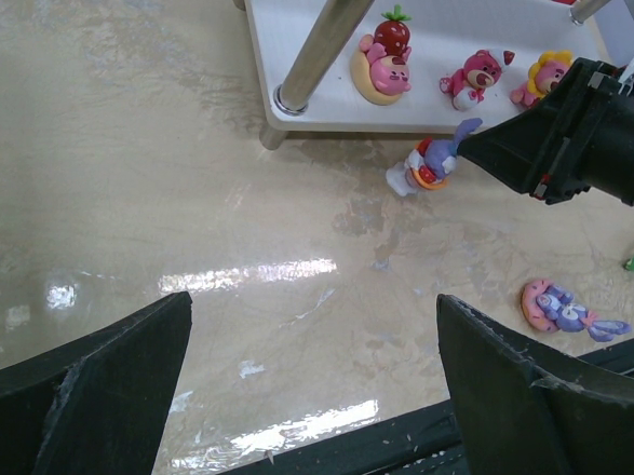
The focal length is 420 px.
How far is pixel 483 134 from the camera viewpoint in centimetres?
34.7

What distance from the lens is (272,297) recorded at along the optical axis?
36.9cm

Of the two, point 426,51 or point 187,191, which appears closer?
point 187,191

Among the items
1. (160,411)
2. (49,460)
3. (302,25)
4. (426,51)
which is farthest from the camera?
(426,51)

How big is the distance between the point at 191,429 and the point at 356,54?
34.0cm

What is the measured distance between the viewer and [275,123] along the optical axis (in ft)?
1.146

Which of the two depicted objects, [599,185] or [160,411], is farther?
[599,185]

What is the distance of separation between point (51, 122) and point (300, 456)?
334mm

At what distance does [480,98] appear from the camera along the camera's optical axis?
41.4 centimetres

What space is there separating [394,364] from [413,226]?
0.475ft

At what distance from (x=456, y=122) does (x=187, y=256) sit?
290mm

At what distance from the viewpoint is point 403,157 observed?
46.7 centimetres

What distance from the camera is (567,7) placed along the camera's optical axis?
56.6 centimetres

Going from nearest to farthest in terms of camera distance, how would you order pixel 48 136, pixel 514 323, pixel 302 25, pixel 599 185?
pixel 599 185 < pixel 48 136 < pixel 302 25 < pixel 514 323

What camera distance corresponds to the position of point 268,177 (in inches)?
15.68

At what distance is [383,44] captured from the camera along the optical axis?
35.6 cm

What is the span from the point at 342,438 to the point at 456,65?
1.278ft

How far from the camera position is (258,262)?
1.221 ft

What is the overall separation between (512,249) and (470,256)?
0.067 metres

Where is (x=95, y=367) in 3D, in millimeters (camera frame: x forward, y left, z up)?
(90, 46, -27)

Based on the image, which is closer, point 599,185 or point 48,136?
point 599,185

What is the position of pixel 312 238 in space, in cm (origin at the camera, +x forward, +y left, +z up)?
(39.9, 0.4, 0.0)

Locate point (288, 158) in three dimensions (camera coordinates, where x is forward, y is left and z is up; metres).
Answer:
(0.412, 0.027, 0.077)
